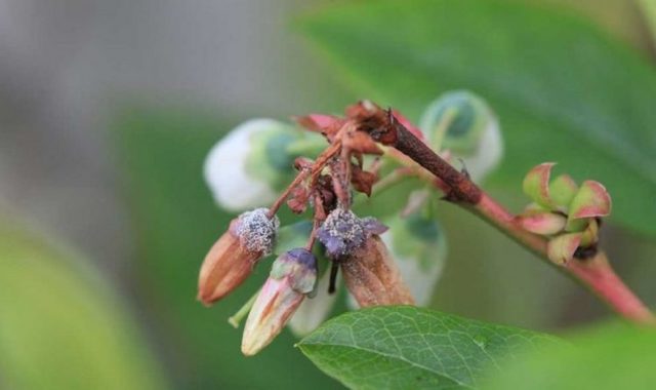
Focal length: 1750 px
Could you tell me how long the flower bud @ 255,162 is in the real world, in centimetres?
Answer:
close to 1.1 centimetres
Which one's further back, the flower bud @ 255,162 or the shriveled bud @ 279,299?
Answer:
It would be the flower bud.
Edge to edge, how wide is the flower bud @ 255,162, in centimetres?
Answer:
I'd say 0.8 centimetres.
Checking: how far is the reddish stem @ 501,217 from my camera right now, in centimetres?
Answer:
The camera is 13.9 centimetres from the reddish stem @ 501,217.
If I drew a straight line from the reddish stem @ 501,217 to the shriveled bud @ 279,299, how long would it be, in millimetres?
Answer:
roughly 21 millimetres
